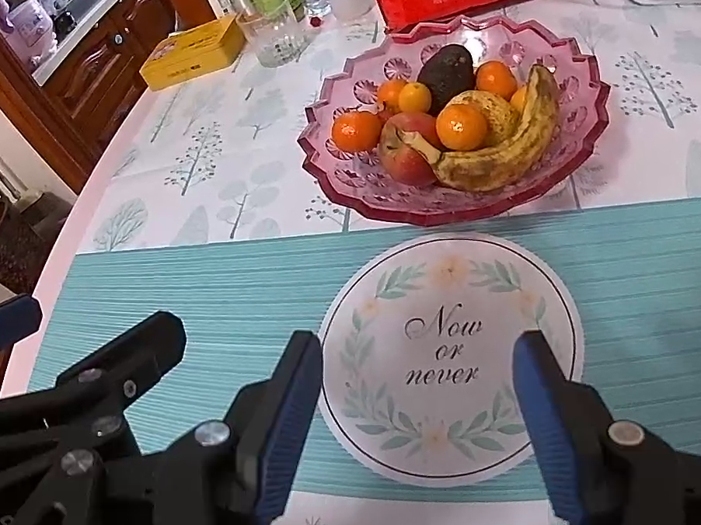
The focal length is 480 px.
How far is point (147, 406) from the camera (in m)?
0.36
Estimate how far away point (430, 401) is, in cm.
31.8
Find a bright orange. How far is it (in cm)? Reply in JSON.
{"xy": [460, 123], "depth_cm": 37.0}
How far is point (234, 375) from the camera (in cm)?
36.4
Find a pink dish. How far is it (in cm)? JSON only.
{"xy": [352, 179], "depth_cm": 40.8}
